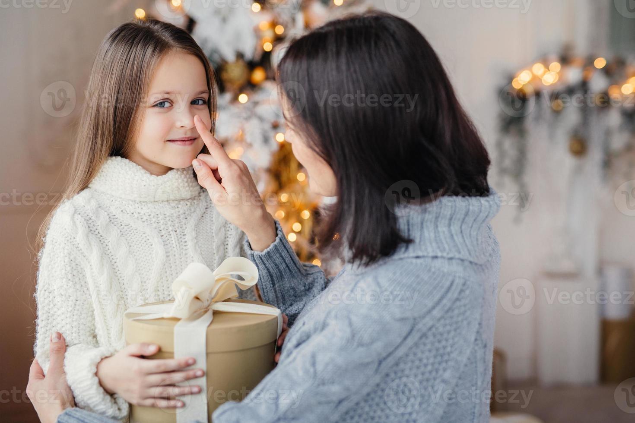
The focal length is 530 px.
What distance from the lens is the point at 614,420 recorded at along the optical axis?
262 cm

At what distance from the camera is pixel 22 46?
7.75 feet

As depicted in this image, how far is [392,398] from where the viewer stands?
827 millimetres

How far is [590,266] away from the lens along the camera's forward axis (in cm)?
274

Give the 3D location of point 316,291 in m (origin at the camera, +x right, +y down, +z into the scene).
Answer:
(0.00, 0.21, 1.34)

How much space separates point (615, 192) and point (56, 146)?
9.03 feet

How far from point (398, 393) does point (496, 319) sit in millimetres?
2289

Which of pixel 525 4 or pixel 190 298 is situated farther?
pixel 525 4

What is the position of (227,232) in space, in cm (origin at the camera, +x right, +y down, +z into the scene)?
(-24, 5, 139)

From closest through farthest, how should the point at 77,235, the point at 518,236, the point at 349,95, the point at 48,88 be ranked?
the point at 349,95 → the point at 77,235 → the point at 48,88 → the point at 518,236

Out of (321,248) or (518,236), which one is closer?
(321,248)

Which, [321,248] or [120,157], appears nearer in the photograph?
[321,248]

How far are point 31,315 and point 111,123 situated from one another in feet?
5.02

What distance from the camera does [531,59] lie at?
108 inches

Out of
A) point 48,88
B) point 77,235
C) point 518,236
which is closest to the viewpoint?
point 77,235

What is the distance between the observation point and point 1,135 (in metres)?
2.30

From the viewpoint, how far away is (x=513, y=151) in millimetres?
2801

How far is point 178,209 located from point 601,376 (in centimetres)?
250

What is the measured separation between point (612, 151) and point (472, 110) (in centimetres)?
72

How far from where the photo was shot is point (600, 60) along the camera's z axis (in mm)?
2611

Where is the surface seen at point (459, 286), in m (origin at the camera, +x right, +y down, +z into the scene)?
(0.23, 0.12, 0.84)

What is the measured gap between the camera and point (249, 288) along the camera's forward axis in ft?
4.58

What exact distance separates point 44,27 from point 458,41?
2094mm
